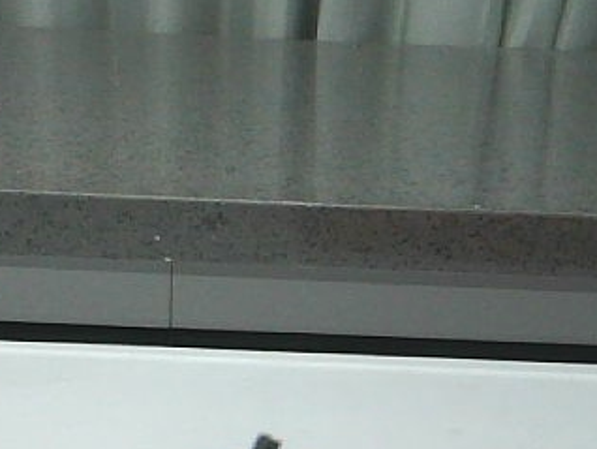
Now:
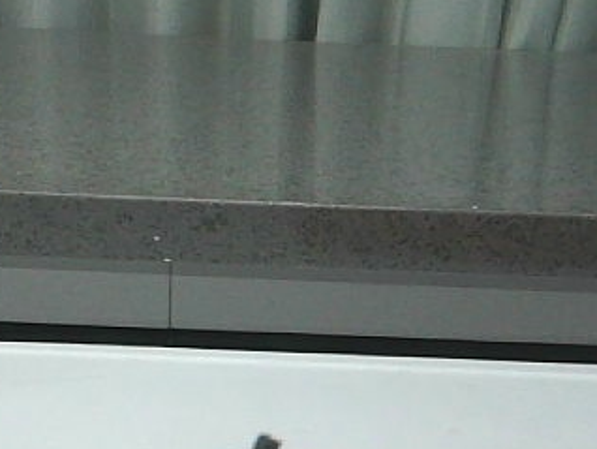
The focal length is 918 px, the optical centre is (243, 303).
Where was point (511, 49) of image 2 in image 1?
[512, 48]
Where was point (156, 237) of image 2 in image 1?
[157, 237]
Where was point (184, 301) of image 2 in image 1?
[186, 300]
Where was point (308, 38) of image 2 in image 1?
[309, 37]
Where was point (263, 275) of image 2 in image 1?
[264, 274]
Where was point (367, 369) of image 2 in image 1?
[368, 368]
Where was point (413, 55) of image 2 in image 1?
[415, 54]
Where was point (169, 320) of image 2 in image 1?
[170, 319]
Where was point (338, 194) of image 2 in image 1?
[340, 193]
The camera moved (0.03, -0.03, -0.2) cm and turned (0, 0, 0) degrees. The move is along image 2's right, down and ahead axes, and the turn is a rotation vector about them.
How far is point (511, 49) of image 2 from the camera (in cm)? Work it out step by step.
In image 1: (512, 48)
Lens distortion: small
Corrected for the turn = (512, 48) rotated by (0, 0, 0) degrees = (512, 48)
Shift in x = 512 - 511 = 1 px, too small to triangulate
Depth by eye ≈ 105.0 cm
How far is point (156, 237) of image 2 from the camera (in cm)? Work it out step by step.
In image 1: (157, 237)
Lens distortion: small
Corrected for the turn = (157, 237) rotated by (0, 0, 0) degrees = (157, 237)
Shift in x = 157 - 156 = 1 px, too small to triangulate
Depth by eye ≈ 54.2 cm
